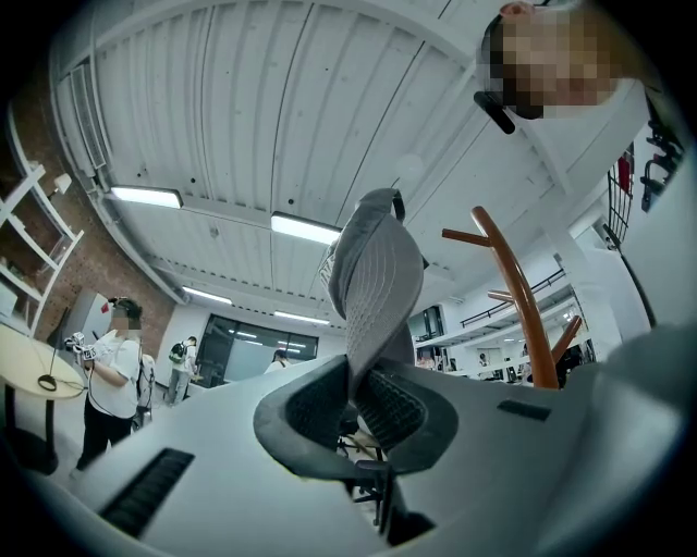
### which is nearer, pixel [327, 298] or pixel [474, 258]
pixel [474, 258]

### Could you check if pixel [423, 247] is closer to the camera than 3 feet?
No

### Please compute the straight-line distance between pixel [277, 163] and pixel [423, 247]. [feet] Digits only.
6.2

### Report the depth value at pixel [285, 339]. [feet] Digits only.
15.1

